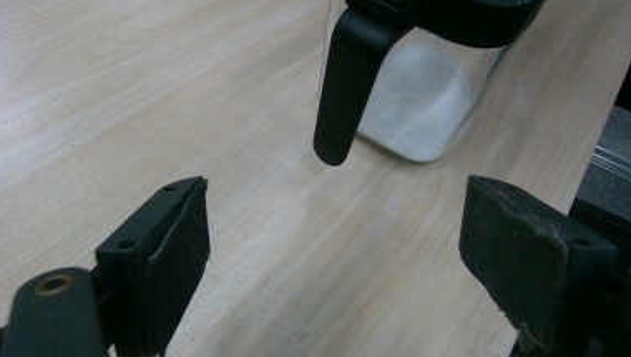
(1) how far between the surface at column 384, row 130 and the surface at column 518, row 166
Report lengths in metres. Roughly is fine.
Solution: ~0.07 metres
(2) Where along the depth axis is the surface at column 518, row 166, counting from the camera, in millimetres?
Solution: ~183 millimetres
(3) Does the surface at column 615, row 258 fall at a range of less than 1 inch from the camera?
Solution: No
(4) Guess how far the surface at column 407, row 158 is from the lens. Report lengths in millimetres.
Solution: ~173 millimetres
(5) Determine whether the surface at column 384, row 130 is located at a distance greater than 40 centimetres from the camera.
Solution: No
